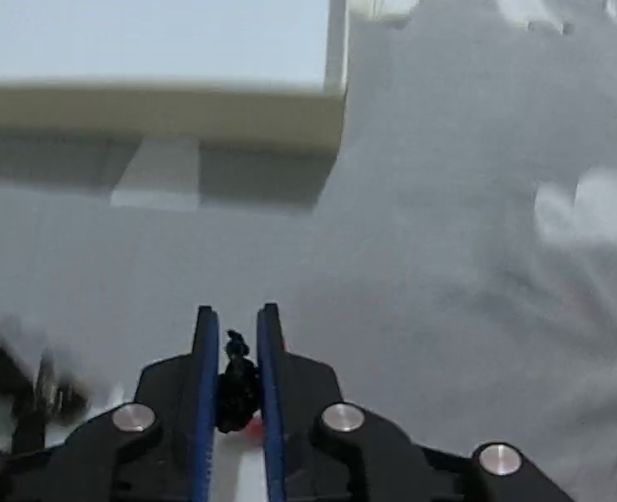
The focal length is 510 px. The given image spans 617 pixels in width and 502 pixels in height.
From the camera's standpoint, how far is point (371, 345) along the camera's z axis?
0.167 m

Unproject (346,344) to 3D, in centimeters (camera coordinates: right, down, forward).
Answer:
(1.3, 3.1, 16.7)

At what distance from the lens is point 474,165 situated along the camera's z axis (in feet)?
0.665

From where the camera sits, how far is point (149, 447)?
0.072 m

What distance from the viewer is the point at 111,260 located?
0.178 m

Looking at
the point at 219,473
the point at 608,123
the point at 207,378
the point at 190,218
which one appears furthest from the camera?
the point at 608,123

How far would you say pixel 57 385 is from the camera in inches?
5.75

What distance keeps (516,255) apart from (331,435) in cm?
13.5

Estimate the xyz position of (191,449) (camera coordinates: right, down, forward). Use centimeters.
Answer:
(-1.7, 3.0, 7.2)

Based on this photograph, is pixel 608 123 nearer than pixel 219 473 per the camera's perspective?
No

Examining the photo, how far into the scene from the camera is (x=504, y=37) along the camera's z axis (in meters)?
0.242

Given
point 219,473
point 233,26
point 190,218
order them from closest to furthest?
point 219,473 < point 190,218 < point 233,26

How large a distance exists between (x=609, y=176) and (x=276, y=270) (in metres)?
0.155

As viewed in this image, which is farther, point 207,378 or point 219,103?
point 219,103

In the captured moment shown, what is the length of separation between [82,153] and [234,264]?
0.086 meters

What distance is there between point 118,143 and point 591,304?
0.666 ft

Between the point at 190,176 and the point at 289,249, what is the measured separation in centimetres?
5.1

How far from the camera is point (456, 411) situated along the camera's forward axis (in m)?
0.157

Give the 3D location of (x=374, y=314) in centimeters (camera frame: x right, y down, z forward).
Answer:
(2.3, 2.2, 17.2)

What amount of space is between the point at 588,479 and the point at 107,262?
0.620 feet

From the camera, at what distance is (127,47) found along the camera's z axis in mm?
234

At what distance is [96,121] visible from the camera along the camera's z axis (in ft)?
0.644

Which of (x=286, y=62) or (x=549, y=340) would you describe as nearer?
(x=549, y=340)
